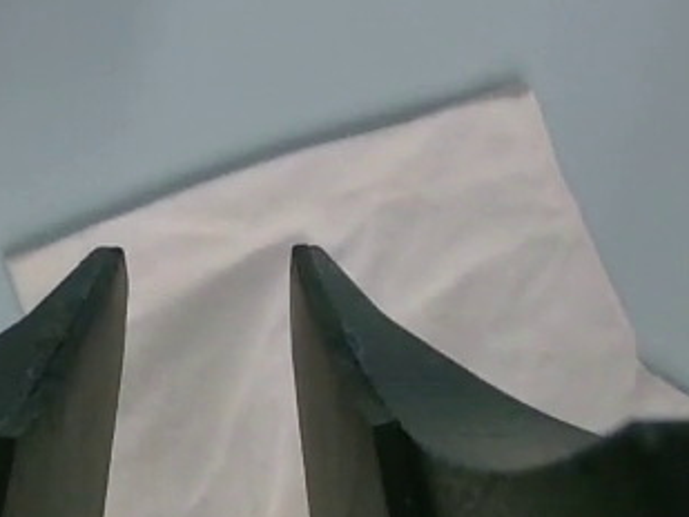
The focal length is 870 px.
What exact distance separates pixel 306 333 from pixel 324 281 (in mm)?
15

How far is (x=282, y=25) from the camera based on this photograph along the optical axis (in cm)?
25.7

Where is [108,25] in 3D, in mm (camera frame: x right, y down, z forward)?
(-66, -65, 231)

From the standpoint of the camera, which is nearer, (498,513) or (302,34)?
(498,513)

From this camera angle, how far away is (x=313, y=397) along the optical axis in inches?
5.05

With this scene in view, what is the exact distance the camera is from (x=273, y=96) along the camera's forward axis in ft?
0.864

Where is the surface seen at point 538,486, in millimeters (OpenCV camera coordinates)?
(10, 11, 49)

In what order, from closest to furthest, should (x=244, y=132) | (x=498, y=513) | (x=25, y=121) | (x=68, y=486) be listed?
(x=498, y=513), (x=68, y=486), (x=25, y=121), (x=244, y=132)

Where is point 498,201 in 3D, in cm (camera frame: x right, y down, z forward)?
(5.2, -2.1, 31.6)

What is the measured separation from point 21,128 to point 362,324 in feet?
0.509

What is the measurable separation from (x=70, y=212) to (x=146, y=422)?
7.4 cm

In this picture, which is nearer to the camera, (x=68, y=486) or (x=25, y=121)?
(x=68, y=486)

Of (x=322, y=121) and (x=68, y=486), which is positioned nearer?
(x=68, y=486)

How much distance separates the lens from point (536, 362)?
0.351m

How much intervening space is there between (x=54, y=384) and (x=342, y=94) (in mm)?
201

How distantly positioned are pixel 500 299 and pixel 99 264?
0.724ft

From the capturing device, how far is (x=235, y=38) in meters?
0.251

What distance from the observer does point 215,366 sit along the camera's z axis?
0.927 feet

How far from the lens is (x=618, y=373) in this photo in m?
0.380

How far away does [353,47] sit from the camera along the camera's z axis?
10.70 inches

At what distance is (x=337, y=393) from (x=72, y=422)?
0.030 metres

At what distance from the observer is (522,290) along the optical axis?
1.097 ft

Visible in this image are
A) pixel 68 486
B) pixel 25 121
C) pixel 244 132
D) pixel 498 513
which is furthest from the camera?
pixel 244 132
